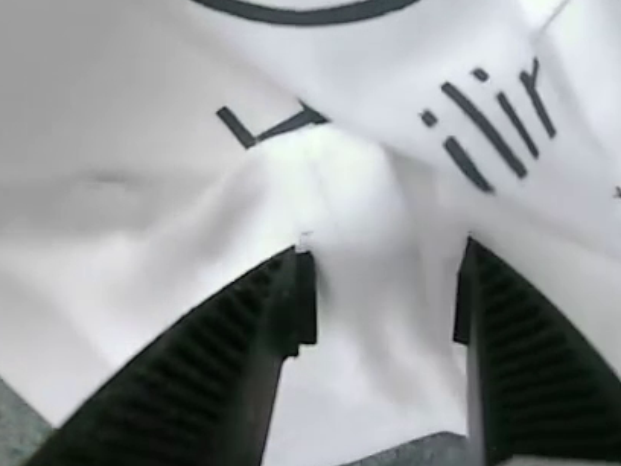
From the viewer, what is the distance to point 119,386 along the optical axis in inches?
3.85

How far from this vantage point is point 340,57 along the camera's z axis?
11.2cm

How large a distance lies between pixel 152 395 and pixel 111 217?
0.176 feet

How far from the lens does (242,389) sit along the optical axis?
0.10 m

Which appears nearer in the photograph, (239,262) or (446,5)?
(446,5)

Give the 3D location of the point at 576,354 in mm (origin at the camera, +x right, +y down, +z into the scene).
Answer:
(39, 18, 101)

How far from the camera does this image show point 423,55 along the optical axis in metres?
0.11

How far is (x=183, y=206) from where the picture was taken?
13.8 cm

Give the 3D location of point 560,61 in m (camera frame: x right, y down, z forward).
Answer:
(0.042, -0.029, 0.112)

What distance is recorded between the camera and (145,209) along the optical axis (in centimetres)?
13.9

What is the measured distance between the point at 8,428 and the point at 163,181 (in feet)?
0.39

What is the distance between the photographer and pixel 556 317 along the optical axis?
0.11 m

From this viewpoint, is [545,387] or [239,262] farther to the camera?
[239,262]

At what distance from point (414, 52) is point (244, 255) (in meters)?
0.05

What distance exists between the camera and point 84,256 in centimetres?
14.4

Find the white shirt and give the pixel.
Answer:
[264, 2]

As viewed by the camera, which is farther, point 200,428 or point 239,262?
point 239,262

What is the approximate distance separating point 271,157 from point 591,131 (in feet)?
0.19
